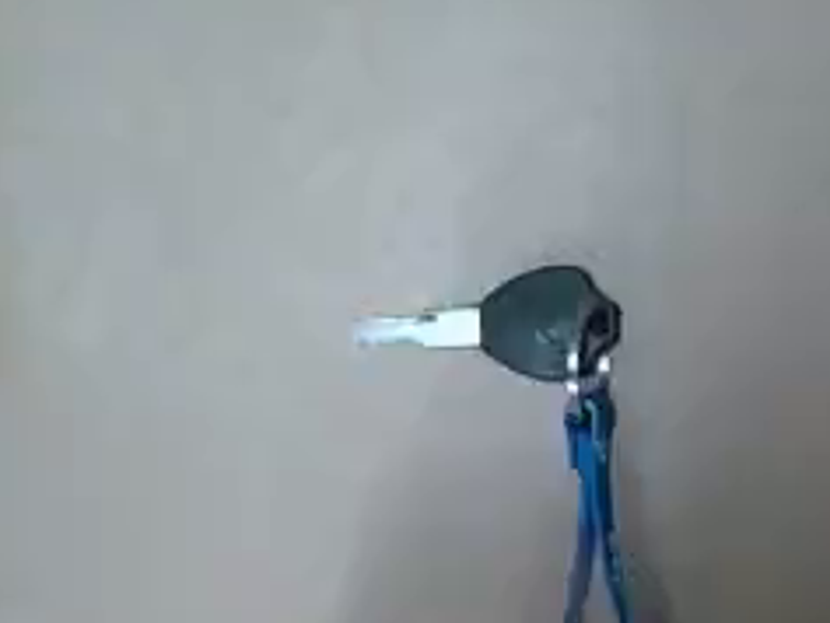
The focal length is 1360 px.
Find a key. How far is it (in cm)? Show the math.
Pixel: (544, 323)
Opposite edges: (358, 325), (618, 325)
Size in the image = 618 − 358 = 260 px
True size ≈ 6.4 cm
Distance = focal length × true size / size in the image = 1360 × 6.4 / 260 = 33.5 cm
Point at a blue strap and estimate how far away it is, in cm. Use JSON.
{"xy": [593, 418], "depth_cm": 33.5}
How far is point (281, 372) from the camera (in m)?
0.336
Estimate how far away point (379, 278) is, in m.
0.332
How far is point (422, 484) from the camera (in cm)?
34.0
